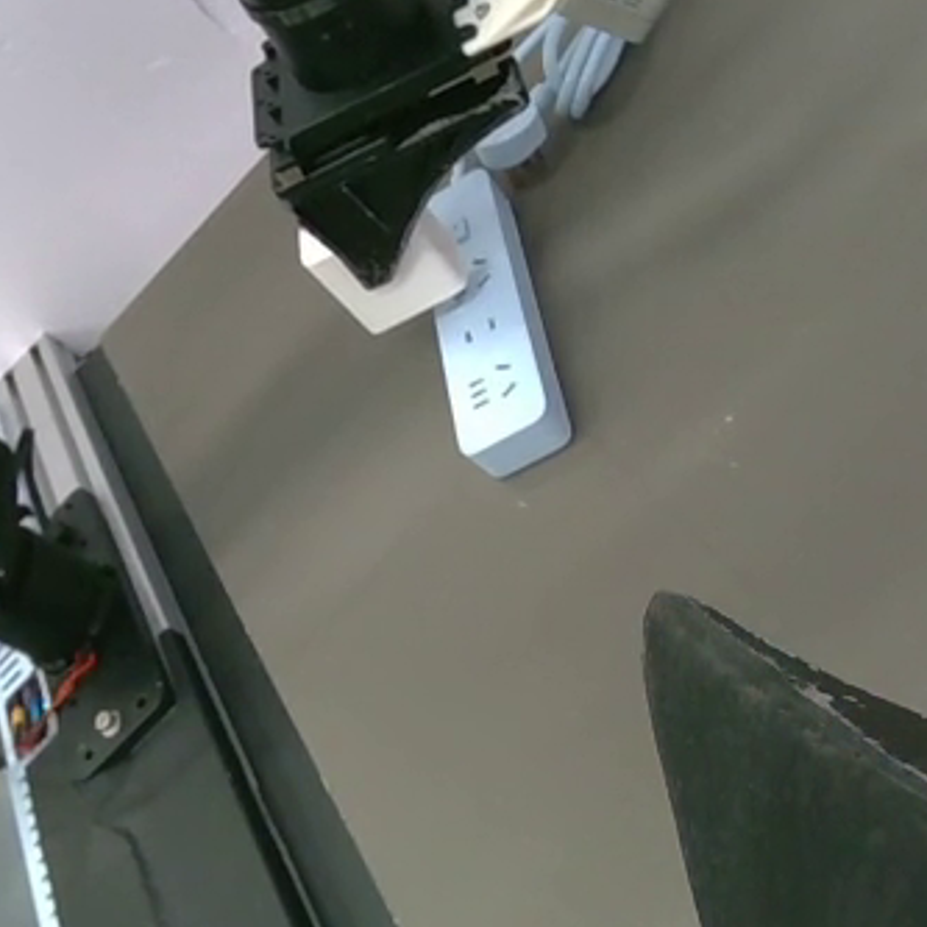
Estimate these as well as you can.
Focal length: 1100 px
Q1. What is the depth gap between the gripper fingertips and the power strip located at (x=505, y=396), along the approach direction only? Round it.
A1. 0.24m along the approach axis.

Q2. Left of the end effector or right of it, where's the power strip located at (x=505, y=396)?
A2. Pretty sure it's right.

